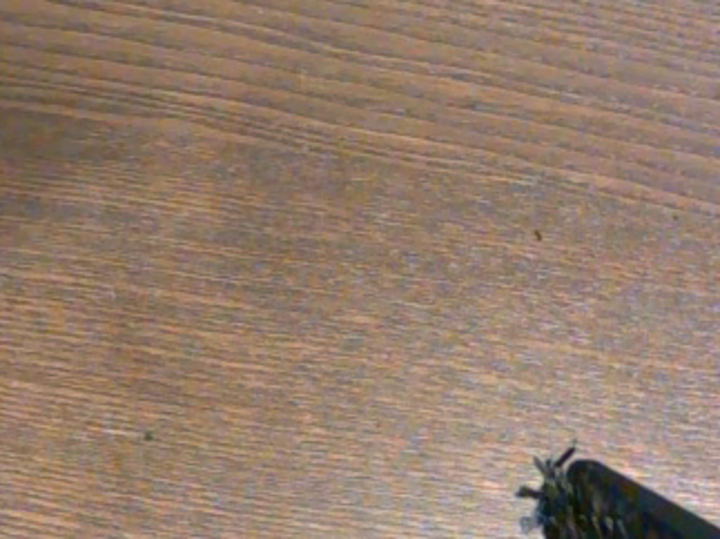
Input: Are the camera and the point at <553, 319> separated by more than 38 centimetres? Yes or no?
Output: no
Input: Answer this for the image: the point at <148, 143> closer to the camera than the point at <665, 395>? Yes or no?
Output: yes
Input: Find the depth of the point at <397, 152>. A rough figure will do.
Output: around 21 centimetres
